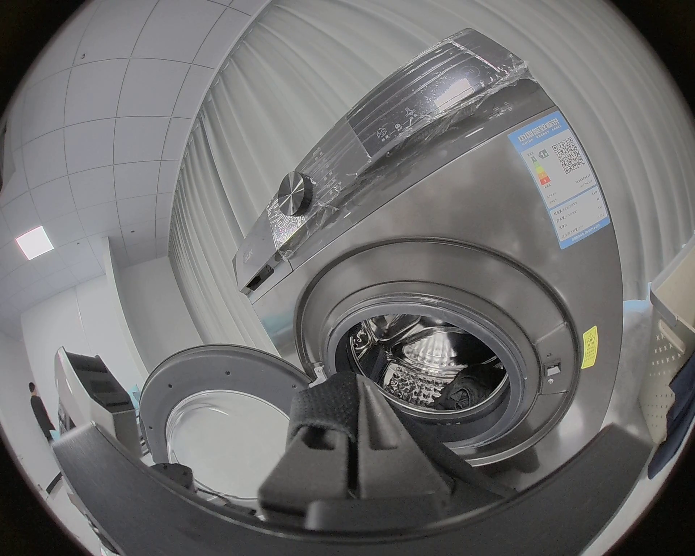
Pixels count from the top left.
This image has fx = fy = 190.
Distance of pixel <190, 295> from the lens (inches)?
99.8
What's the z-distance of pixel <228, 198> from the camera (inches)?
46.6
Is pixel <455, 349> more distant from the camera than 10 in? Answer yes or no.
yes
